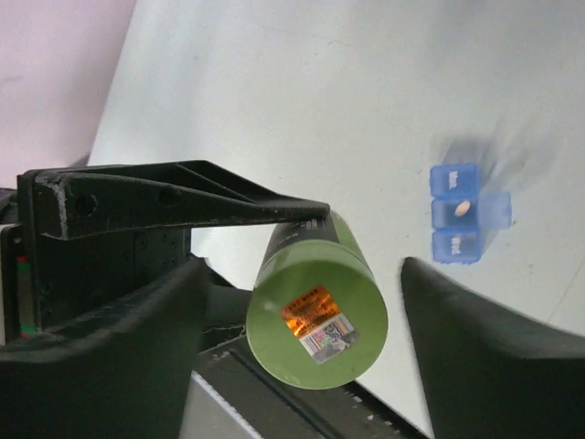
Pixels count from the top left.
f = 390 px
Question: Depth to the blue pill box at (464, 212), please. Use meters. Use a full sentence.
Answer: Along the camera's viewing axis, the blue pill box at (464, 212) is 0.329 meters out.

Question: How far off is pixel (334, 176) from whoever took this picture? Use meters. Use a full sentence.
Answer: The camera sees pixel (334, 176) at a depth of 0.422 meters.

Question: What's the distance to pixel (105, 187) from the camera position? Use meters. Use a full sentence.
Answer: The range from the camera to pixel (105, 187) is 0.141 meters.

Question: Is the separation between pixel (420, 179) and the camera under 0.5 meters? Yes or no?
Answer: Yes

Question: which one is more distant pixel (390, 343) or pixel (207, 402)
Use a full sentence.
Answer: In this photo, of pixel (390, 343) and pixel (207, 402), the more distant one is pixel (207, 402).

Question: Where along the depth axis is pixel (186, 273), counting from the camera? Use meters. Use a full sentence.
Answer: The distance from the camera to pixel (186, 273) comes out to 0.125 meters.

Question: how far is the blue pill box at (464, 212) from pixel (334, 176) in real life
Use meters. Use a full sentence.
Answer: The actual distance between pixel (334, 176) and the blue pill box at (464, 212) is close to 0.144 meters.

